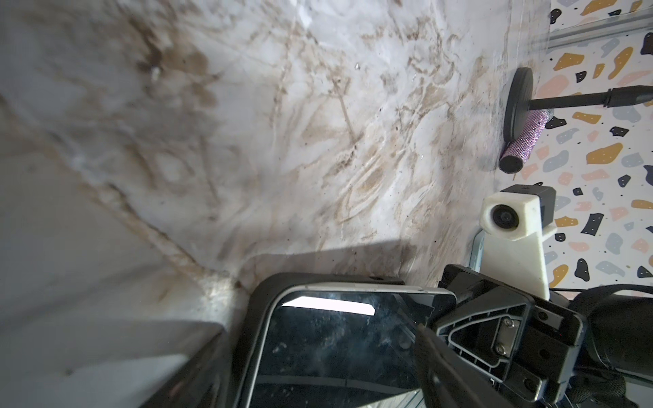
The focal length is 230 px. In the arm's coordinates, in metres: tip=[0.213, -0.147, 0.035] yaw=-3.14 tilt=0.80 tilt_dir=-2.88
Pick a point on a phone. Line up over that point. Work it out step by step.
Phone: pixel (335, 353)
Spot straight below the gripper: (301, 332)
Offset right in the image ≈ 0.018 m
Offset up in the image ≈ -0.021 m
Image right, in the arm's axes = (cos(yaw), sin(yaw)) = (cos(-3.14), sin(-3.14)) = (-1.000, -0.002)
Image up, in the arm's axes = (-sin(yaw), cos(yaw)) = (0.002, -1.000)
Move = offset right × image right + offset up × image up = 0.018 × (-1.000, -0.002) + (-0.021) × (0.002, -1.000) = (-0.018, 0.021) m
Goal = tip + move = (0.213, -0.147) + (-0.018, 0.021) = (0.195, -0.126) m
Distance to move = √((-0.018)² + 0.021²) = 0.028 m
Already lined up (within 0.02 m)? 0.028 ≥ 0.02, so no
